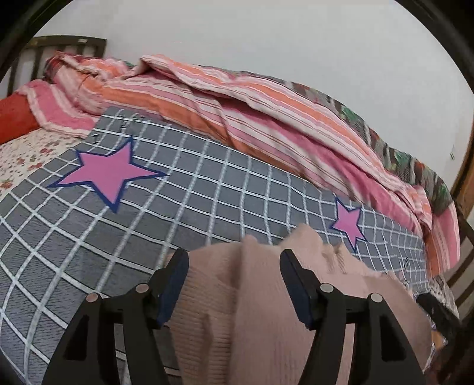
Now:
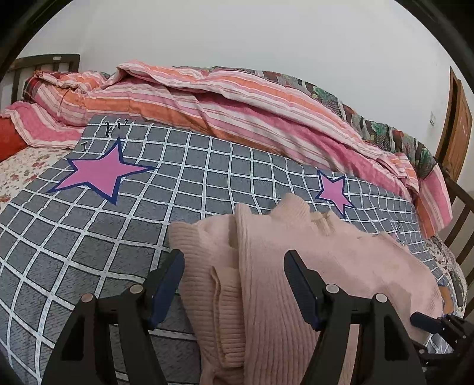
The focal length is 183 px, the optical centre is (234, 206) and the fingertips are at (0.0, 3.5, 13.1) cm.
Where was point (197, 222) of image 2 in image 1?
[200, 250]
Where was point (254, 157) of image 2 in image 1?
[272, 176]
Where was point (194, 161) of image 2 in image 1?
[208, 172]
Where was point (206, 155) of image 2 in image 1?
[221, 168]
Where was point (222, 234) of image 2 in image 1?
[226, 270]
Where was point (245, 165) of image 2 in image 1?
[262, 184]
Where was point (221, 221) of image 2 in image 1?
[226, 253]
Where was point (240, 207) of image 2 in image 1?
[248, 239]
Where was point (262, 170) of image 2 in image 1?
[278, 191]
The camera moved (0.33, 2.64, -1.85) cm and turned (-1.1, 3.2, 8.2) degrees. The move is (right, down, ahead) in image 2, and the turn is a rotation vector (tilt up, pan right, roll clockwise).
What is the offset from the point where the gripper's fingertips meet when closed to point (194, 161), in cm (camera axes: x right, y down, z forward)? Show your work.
Match in image 1: (208, 172)
Lens distortion: too large to triangulate
Depth by eye ≈ 31.8 cm
Right of the camera ≈ -7.2 cm
Down from the camera ≈ -8.1 cm
From the fingertips = (right, down, depth) - fingertips = (-7.2, -8.1, 31.8) - (0.0, 3.5, 13.1) = (-7.2, -11.6, 18.7) cm
Would closing now pinch that exact spot? no
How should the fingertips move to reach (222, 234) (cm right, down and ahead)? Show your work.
Match in image 1: (226, 270)
Lens distortion: small
Without the rotation = (226, 270) rotated by (1.1, -3.2, -8.2) degrees = (225, 267)
Shift in y = 267 - 234 = 33 px
Pixels from centre = 267 - 206 = 61 px
Depth = (focal length * move down - pixels from centre * move ahead) / shift = (183 * 2.64 - 61 * (-1.85)) / 33 = (483.12 - (-112.85)) / 33 = 595.97 / 33 = 18.1 cm
Right of the camera = (x - centre x) * depth / focal length = (222 - 234) * 18.1 / 183 = -1.2 cm
Down from the camera = (y - centre y) * depth / focal length = (234 - 206) * 18.1 / 183 = 2.8 cm
From the fingertips = (right, down, depth) - fingertips = (-1.2, 2.8, 18.1) - (0.0, 3.5, 13.1) = (-1.2, -0.7, 5.0) cm
Would closing now pinch that exact spot? no
